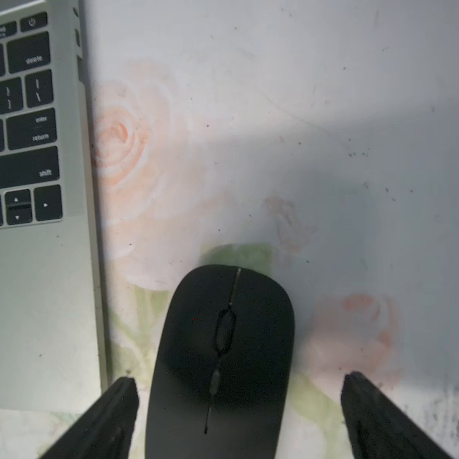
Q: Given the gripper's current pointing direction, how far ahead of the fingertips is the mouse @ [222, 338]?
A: roughly 1.5 centimeters
